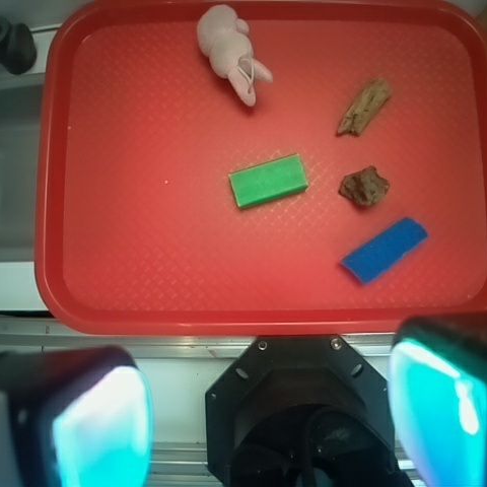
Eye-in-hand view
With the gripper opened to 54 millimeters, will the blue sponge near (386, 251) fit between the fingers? Yes.
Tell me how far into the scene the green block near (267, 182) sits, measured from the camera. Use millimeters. 291 millimeters.
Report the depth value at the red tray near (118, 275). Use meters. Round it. 0.29 meters.
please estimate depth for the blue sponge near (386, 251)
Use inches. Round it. 11 inches.
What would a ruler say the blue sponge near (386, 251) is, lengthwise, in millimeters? 77 millimeters.
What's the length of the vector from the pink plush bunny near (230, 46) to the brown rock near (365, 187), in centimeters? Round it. 17 centimeters.
